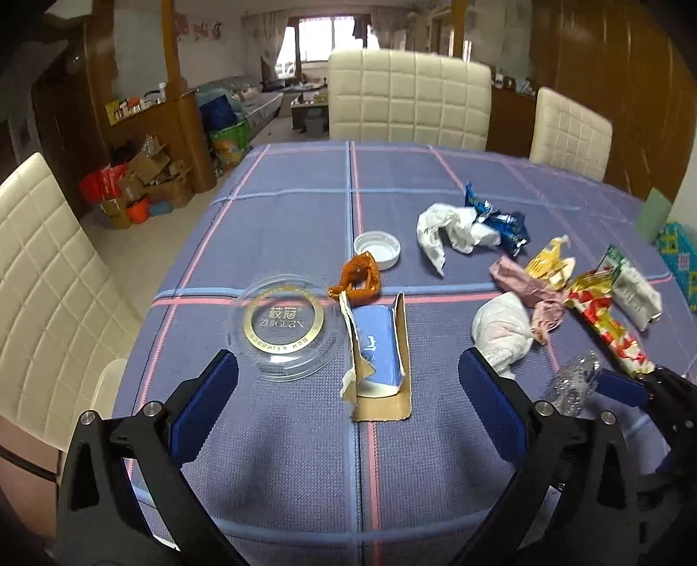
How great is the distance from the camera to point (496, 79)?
140.9 cm

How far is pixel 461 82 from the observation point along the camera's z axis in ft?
1.506

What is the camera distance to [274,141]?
2.678 metres

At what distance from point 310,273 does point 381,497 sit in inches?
6.79

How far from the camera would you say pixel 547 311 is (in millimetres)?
170

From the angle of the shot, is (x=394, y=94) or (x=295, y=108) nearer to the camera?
(x=394, y=94)

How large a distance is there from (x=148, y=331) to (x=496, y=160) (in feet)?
1.944

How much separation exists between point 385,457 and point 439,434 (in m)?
0.034

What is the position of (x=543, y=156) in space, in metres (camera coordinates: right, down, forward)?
(0.580, -0.366, 0.576)

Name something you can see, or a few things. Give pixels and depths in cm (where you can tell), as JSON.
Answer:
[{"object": "blue plaid tablecloth", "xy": [283, 218], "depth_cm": 27.6}, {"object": "orange wrapper", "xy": [360, 279], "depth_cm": 20.7}, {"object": "white napkin", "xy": [453, 231], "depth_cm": 23.2}, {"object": "clear plastic lid", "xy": [283, 327]}, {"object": "torn blue-and-brown carton", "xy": [379, 353], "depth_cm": 17.0}, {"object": "white bottle cap", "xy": [377, 248], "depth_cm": 22.8}]

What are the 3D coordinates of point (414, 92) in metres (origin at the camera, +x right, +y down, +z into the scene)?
(0.151, -0.423, 0.488)

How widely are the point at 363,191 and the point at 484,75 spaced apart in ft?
1.637

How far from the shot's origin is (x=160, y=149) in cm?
148.0

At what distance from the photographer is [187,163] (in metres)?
1.717

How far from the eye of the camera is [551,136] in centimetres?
53.5

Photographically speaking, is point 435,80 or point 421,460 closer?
point 421,460

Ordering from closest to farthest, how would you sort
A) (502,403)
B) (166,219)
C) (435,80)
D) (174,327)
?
1. (502,403)
2. (174,327)
3. (435,80)
4. (166,219)

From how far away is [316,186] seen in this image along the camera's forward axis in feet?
1.066
